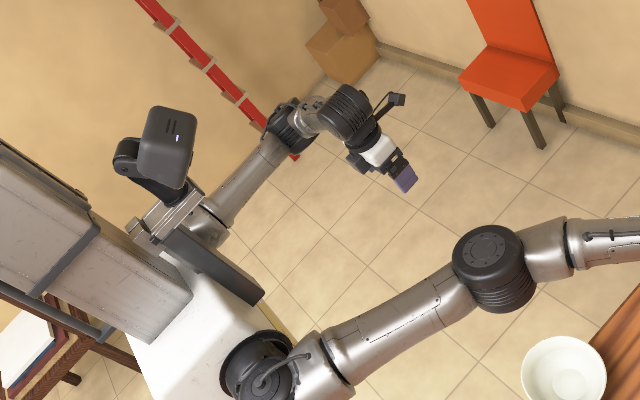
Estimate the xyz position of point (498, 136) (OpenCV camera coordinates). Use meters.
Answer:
(0.792, -0.282, 2.516)

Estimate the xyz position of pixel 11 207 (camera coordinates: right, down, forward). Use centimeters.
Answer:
(-38.7, 0.9, 71.2)

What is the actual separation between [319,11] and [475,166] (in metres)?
1.467

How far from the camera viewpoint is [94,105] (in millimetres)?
2914

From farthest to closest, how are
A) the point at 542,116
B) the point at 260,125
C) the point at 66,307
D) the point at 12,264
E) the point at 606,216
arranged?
the point at 260,125, the point at 66,307, the point at 542,116, the point at 606,216, the point at 12,264

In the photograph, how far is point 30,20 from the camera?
2.613m

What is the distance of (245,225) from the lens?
10.339 ft

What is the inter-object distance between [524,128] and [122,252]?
2049 mm

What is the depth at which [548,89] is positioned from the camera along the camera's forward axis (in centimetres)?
223.8

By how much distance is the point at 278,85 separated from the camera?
341.6 centimetres

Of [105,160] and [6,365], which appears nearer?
[6,365]

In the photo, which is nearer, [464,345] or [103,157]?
[464,345]

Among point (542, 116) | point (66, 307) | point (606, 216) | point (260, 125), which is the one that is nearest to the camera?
point (606, 216)

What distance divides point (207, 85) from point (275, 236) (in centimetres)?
95.0

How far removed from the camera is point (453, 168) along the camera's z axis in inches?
100.61

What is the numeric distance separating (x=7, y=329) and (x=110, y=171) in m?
0.935

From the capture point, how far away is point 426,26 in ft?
8.829

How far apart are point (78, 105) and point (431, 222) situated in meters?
1.848

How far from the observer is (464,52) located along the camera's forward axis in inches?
103.08

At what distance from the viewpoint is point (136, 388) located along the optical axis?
2893 millimetres

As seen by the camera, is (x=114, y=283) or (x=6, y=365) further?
(x=6, y=365)

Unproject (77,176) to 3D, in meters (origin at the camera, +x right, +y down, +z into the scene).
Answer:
(-1.290, -0.125, 3.017)

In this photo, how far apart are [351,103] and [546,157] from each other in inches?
64.53
